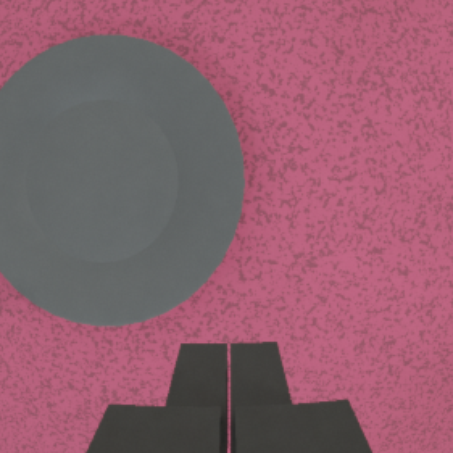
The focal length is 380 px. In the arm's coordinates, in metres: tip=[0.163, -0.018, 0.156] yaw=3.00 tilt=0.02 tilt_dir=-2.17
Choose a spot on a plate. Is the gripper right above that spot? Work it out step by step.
Plate: pixel (107, 179)
Where the gripper would land: (227, 254)
Error right in the image: about -0.073 m
Error up in the image: about 0.051 m
Image right, in the arm's axes = (cos(yaw), sin(yaw)) = (cos(3.00), sin(3.00)) = (-0.990, 0.141)
Image up, in the arm's axes = (-sin(yaw), cos(yaw)) = (-0.141, -0.990)
Move = error right * image right + error up * image up = -0.073 * (-0.990, 0.141) + 0.051 * (-0.141, -0.990) = (0.065, -0.061) m
Target = tip + move = (0.163, -0.018) + (0.065, -0.061) = (0.228, -0.079) m
Distance to move = sqrt(0.065^2 + (-0.061)^2) = 0.089 m
Lined up (within 0.02 m)? 0.089 >= 0.02, so no
